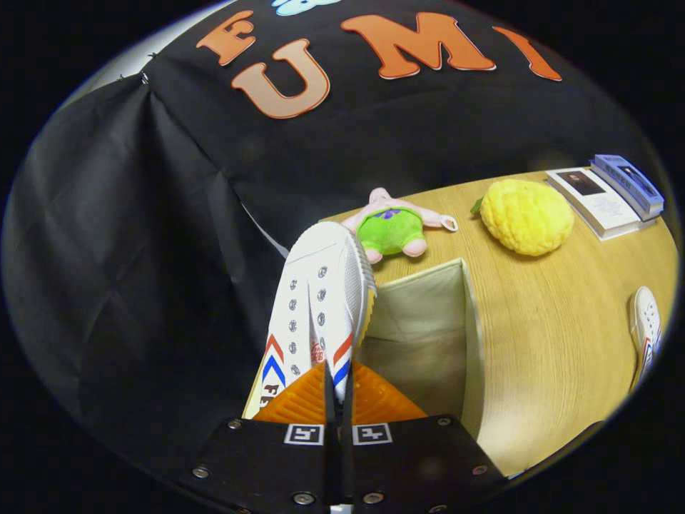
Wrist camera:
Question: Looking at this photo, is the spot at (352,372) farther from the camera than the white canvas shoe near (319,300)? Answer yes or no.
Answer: no

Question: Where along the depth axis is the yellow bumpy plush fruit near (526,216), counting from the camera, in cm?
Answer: 28.3 cm

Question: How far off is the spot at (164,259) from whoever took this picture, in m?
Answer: 0.608 m

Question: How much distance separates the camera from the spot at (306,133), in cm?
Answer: 64.4 cm

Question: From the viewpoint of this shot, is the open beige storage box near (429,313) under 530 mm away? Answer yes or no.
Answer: yes

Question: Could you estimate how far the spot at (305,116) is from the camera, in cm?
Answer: 59.9 cm

